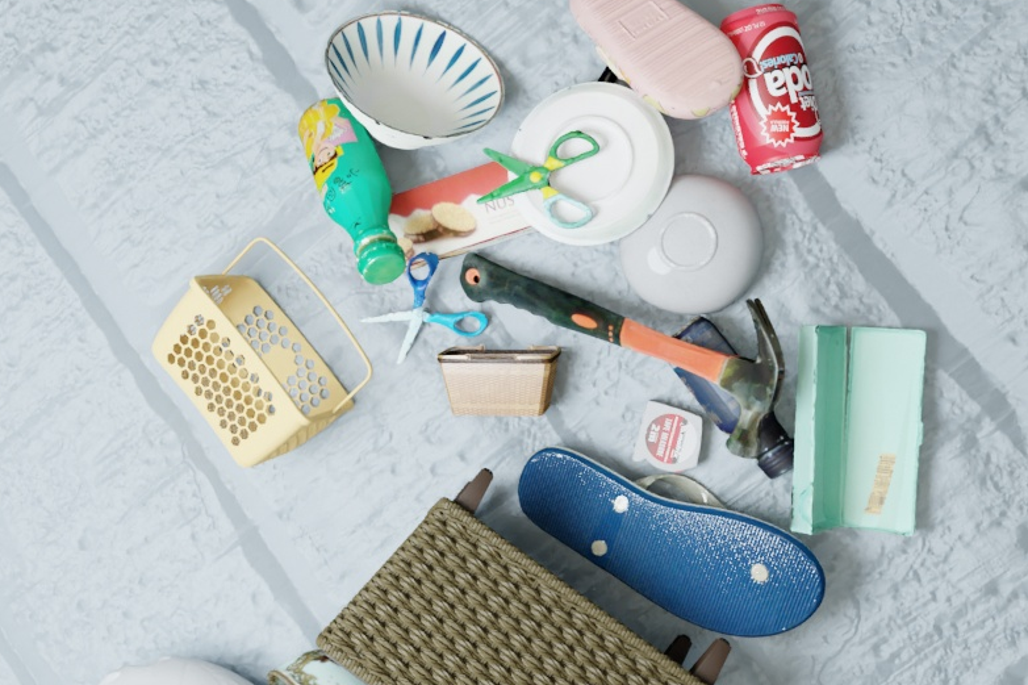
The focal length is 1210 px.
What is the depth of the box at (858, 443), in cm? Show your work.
Endpoints: (862, 327), (854, 528)
Physical span ~ 17.9 cm
Span in the image = sqrt((862 - 854)**2 + (528 - 327)**2) = 201 px
Depth = focal length * physical span / span in the image = 1210 * 17.9 / 201 = 107.8 cm
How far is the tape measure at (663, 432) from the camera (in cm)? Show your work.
Endpoints: (676, 407), (660, 470)
Physical span ~ 6.2 cm
Span in the image = sqrt((676 - 660)**2 + (470 - 407)**2) = 65 px
Depth = focal length * physical span / span in the image = 1210 * 6.2 / 65 = 115.4 cm
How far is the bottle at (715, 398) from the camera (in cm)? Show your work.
Endpoints: (679, 330), (790, 471)
Physical span ~ 16.4 cm
Span in the image = sqrt((790 - 679)**2 + (471 - 330)**2) = 179 px
Depth = focal length * physical span / span in the image = 1210 * 16.4 / 179 = 110.9 cm
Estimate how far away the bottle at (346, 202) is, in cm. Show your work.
Endpoints: (320, 100), (390, 282)
Physical span ~ 18.8 cm
Span in the image = sqrt((390 - 320)**2 + (282 - 100)**2) = 195 px
Depth = focal length * physical span / span in the image = 1210 * 18.8 / 195 = 116.7 cm
